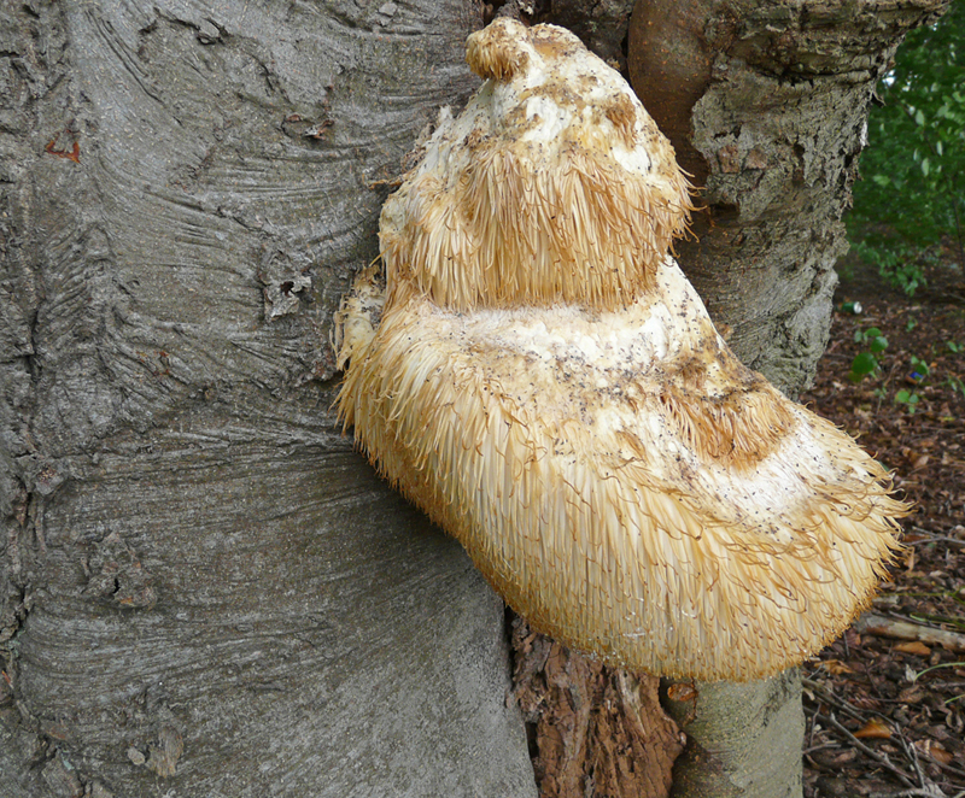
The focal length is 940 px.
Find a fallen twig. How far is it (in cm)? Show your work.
Location: (870, 751)
Endpoints: (819, 715), (913, 785)
Apparent size = √((913 − 819)² + (785 − 715)²) = 117 px
Actual size ≈ 17.0 cm
Depth = focal length × actual size ÷ apparent size = 940 × 17.0 ÷ 117 = 136.6 cm
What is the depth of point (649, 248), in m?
0.745
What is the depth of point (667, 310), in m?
0.771
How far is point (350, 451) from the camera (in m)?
0.822
